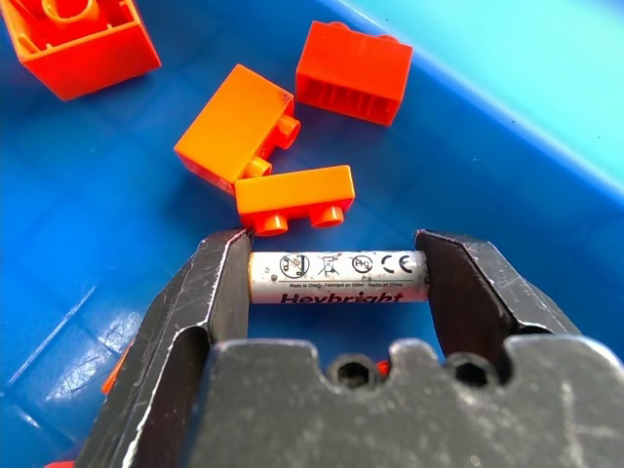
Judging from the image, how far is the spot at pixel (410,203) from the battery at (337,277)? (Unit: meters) Approx. 0.035m.
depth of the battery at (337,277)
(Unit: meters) Approx. 0.096m.
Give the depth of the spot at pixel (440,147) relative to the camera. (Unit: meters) Approx. 0.118m.
